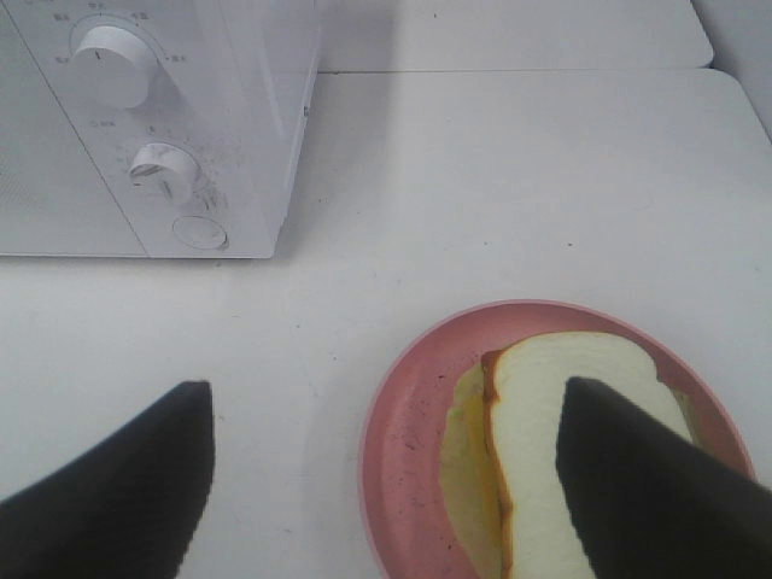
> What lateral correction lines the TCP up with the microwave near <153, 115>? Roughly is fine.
left 0.12 m
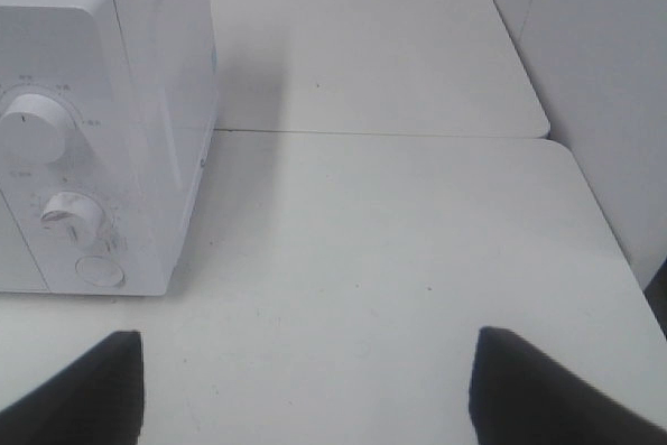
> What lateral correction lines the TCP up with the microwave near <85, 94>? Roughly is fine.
left 0.12 m
